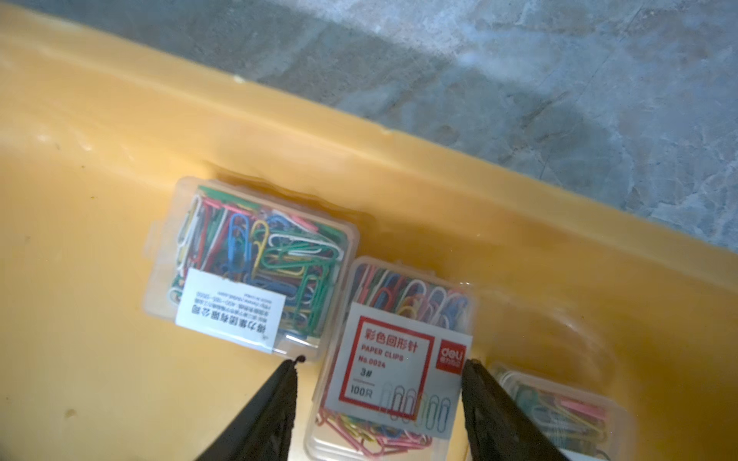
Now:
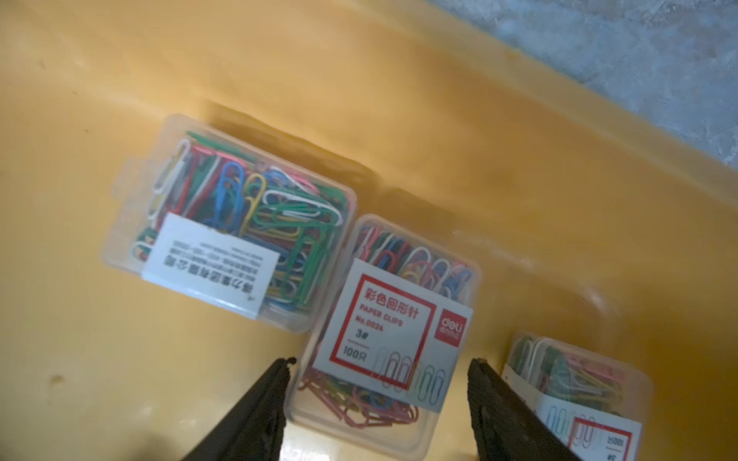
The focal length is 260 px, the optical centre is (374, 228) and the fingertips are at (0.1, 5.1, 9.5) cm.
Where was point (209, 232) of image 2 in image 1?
[224, 282]
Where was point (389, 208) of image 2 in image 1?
[385, 241]
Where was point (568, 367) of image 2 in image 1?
[543, 402]
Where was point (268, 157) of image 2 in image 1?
[269, 205]
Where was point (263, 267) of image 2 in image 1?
[272, 309]
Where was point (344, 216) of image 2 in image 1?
[343, 252]
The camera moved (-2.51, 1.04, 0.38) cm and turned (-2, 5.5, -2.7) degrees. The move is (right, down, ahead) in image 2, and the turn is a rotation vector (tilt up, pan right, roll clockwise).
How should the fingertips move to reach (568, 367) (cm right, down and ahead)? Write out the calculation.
Match in image 1: (543, 402)
Lens distortion: small
With the camera's turn undone = (543, 402) rotated by (2, -5.5, 2.7) degrees = (499, 387)
Parallax in x = 499 − 568 = -69 px
Pixels from centre = 499 − 374 = 125 px
Depth = (focal length × move right − pixels from centre × move ahead) ÷ parallax = (260 × (-2.51) − 125 × 0.38) ÷ (-69) = (-652.6 − 47.5) ÷ (-69) = -700.1 ÷ (-69) = 10.1 cm
Right of the camera ≈ 7.5 cm
Down from the camera ≈ 5.1 cm
Offset = (right, down, depth) − fingertips = (7.5, 5.1, 10.1) − (0.1, 5.1, 9.5) = (7.4, 0.0, 0.6) cm
Would closing now pinch that exact spot? no
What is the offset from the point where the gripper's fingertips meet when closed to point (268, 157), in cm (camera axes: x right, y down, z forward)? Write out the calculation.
Match in image 1: (269, 205)
Lens distortion: small
With the camera's turn undone = (269, 205) rotated by (2, -5.5, 2.7) degrees = (240, 189)
Parallax in y = 189 − 157 = 32 px
Pixels from centre = 189 − 228 = -39 px
Depth = (focal length × move down − pixels from centre × move ahead) ÷ parallax = (260 × 1.04 − (-39) × 0.38) ÷ 32 = (270.4 − (-14.82)) ÷ 32 = 285.22 ÷ 32 = 8.9 cm
Right of the camera = (x − centre x) × depth ÷ focal length = (268 − 374) × 8.9 ÷ 260 = -3.6 cm
Down from the camera = (y − centre y) × depth ÷ focal length = (157 − 228) × 8.9 ÷ 260 = -2.4 cm
Offset = (right, down, depth) − fingertips = (-3.6, -2.4, 8.9) − (0.1, 5.1, 9.5) = (-3.7, -7.5, -0.6) cm
Would closing now pinch that exact spot? no
